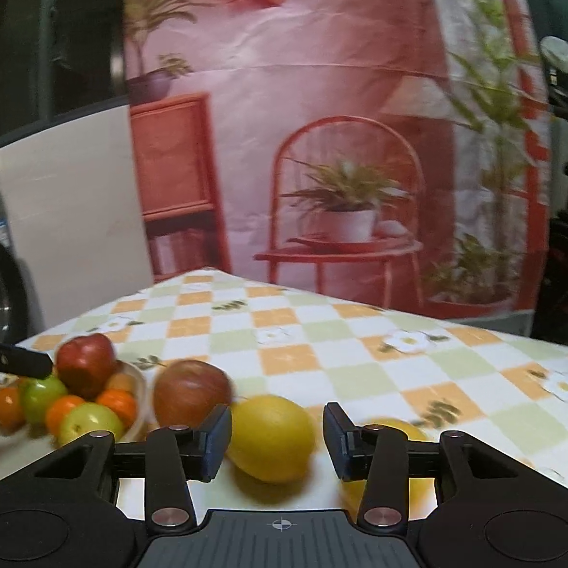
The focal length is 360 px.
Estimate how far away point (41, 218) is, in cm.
105.9
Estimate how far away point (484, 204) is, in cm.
88.8
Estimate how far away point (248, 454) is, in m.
0.202
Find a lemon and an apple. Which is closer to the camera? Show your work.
Lemon: pixel (273, 435), depth: about 19.9 cm
Apple: pixel (85, 362), depth: about 27.6 cm
Depths: 19.9 < 27.6
Closer: lemon
